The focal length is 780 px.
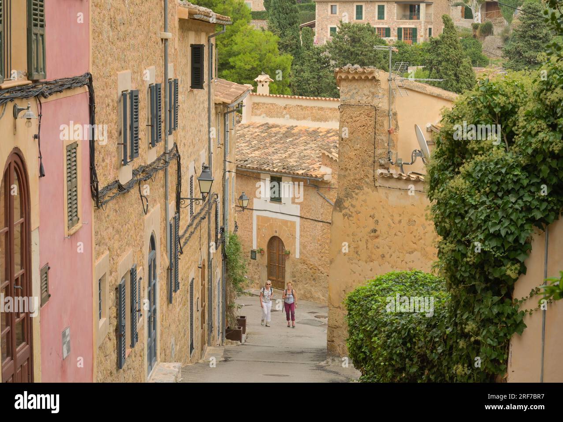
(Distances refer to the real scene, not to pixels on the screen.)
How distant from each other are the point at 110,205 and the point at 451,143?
418cm

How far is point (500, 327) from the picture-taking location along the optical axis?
349 inches

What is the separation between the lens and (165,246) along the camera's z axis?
42.9ft

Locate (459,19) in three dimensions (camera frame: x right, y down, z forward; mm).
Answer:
(16461, -17706, 72230)

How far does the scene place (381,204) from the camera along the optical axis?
17.8 meters

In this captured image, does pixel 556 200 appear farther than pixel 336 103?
No

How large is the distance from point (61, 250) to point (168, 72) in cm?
673

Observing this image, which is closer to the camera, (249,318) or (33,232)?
(33,232)

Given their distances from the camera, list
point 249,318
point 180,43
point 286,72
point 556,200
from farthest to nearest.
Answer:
point 286,72 → point 249,318 → point 180,43 → point 556,200

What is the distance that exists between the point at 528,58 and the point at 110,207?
137ft

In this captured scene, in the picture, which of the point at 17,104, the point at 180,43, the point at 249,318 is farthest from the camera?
the point at 249,318

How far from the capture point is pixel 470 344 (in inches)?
368

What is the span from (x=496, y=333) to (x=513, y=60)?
136 ft

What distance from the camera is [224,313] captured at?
23.7 meters

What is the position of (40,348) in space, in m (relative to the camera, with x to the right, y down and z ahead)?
(-2.01, 1.14, 6.49)

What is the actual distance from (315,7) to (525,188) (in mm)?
63339

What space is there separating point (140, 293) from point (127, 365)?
47.0 inches

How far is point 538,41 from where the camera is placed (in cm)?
4626

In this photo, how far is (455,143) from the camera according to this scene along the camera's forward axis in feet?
31.2

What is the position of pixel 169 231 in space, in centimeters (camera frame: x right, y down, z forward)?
(-192, 34, 1333)

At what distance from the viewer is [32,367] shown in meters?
6.26

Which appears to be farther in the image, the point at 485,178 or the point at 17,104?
the point at 485,178

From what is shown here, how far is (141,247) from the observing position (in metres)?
11.0
